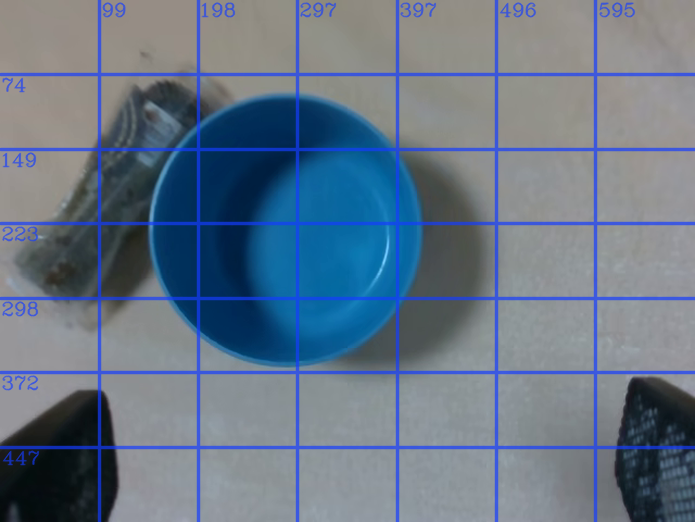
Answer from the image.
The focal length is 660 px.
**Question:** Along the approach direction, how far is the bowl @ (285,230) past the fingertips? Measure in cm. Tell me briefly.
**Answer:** Close to 21 centimetres.

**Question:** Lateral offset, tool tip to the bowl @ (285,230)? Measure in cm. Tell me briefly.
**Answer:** It's 3 centimetres left.

